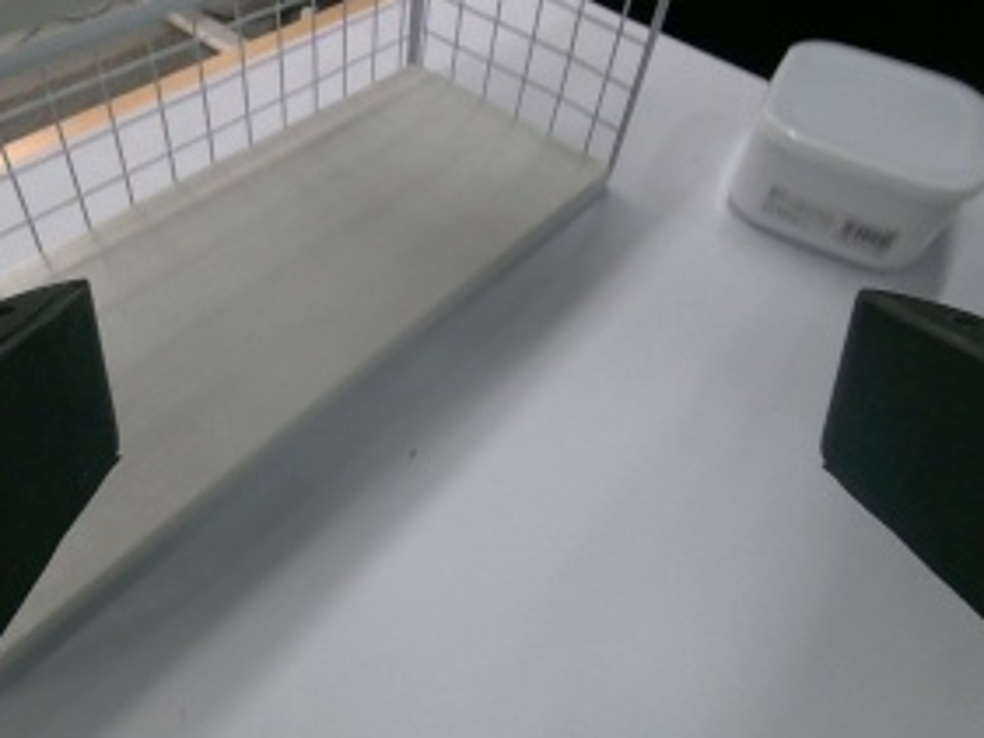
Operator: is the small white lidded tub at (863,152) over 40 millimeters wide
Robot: yes
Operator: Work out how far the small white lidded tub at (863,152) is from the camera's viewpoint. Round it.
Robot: roughly 0.38 meters
